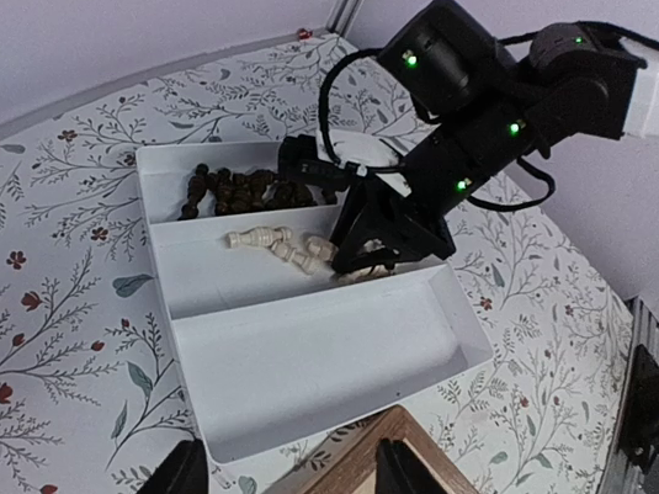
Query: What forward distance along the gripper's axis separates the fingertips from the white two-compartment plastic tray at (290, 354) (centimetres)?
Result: 19.2cm
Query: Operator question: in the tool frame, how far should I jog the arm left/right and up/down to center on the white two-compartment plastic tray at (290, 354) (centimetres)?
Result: left 0.1cm / down 12.6cm
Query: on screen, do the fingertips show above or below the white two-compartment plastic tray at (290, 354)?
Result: below
